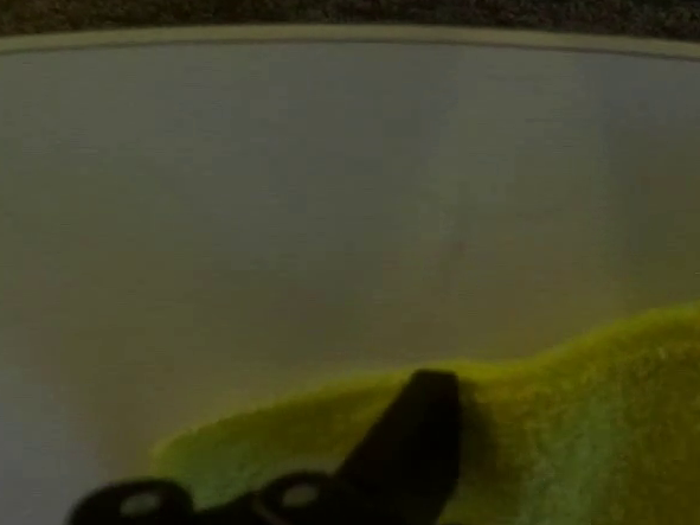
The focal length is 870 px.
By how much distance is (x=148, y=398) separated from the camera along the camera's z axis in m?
0.160

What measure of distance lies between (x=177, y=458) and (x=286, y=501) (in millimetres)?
48

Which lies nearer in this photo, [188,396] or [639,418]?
[639,418]

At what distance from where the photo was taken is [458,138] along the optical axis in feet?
0.460

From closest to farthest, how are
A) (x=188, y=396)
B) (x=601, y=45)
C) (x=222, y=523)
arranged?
(x=222, y=523), (x=601, y=45), (x=188, y=396)

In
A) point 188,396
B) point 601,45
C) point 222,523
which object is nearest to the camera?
point 222,523

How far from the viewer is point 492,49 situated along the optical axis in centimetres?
13.7

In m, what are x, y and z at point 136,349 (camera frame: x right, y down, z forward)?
(-0.036, 0.015, 0.158)

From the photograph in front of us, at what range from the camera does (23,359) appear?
0.534ft

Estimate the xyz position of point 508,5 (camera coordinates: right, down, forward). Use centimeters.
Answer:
(13.6, -22.2, 73.7)

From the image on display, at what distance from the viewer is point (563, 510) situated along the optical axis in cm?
14.3

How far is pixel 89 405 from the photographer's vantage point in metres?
0.162

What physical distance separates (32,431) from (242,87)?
0.237 ft

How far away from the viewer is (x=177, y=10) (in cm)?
79.8

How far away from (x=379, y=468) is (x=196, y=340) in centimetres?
5.0

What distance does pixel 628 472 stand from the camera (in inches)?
5.57

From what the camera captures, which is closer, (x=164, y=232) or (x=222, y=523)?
(x=222, y=523)

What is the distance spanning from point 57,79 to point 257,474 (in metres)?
0.074

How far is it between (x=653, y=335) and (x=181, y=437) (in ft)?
0.273

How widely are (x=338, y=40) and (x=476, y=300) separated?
48mm

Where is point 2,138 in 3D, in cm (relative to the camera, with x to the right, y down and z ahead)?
(-5.6, -2.1, 15.5)

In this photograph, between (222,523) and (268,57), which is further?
(268,57)

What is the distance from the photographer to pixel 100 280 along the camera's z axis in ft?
0.516
